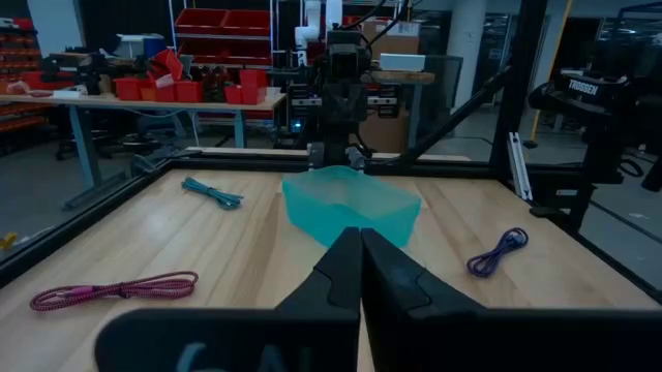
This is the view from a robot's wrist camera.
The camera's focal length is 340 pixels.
Prompt: How far ahead along the tool axis is the teal tray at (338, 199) from the TCP? Use centimetres. Roughly is fine.
Response: 34

